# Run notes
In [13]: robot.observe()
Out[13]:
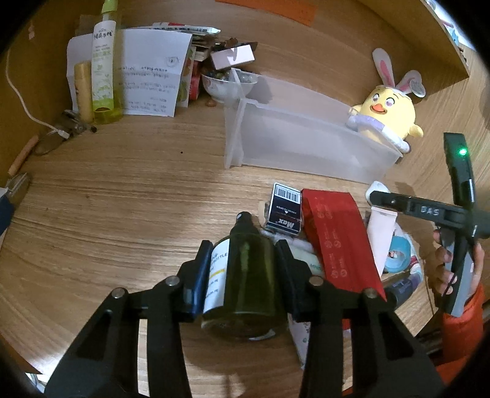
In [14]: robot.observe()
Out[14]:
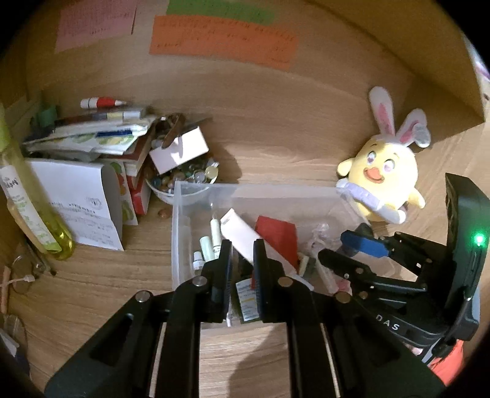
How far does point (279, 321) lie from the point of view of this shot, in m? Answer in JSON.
{"answer_m": 0.066}
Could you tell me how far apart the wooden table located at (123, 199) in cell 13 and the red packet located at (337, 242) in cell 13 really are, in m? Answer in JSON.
{"answer_m": 0.182}
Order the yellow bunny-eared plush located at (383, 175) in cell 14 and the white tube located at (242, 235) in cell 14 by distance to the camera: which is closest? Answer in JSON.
{"answer": "white tube"}
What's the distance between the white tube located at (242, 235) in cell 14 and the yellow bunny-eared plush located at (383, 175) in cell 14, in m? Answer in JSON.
{"answer_m": 0.280}
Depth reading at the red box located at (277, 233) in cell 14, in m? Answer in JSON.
{"answer_m": 0.239}
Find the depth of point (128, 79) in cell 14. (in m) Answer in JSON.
{"answer_m": 0.190}
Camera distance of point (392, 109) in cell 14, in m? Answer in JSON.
{"answer_m": 0.261}
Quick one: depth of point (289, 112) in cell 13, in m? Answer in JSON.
{"answer_m": 0.156}
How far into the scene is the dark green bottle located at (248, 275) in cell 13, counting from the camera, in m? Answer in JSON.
{"answer_m": 0.080}
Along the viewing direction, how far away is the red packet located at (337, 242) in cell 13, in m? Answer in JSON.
{"answer_m": 0.130}
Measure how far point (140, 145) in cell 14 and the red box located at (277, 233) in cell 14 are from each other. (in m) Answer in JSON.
{"answer_m": 0.202}
